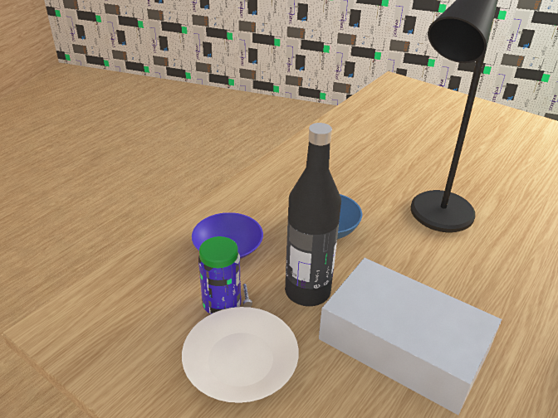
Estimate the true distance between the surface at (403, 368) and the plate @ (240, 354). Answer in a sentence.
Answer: The real-world distance between the surface at (403, 368) and the plate @ (240, 354) is approximately 23.0 cm.
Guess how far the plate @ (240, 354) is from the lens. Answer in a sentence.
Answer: The camera sees the plate @ (240, 354) at a depth of 79.2 cm.
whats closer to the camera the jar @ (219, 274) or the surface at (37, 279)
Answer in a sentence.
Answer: Of the two, the jar @ (219, 274) and the surface at (37, 279), the one nearest the camera is the jar @ (219, 274).
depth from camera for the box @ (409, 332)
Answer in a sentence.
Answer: Seen from the camera, the box @ (409, 332) lies at a depth of 74.6 cm.
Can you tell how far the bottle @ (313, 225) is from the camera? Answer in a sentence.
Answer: Seen from the camera, the bottle @ (313, 225) lies at a depth of 77.1 cm.
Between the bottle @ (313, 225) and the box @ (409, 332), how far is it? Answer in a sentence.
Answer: The 3D distance between the box @ (409, 332) and the bottle @ (313, 225) comes to 19.7 cm.
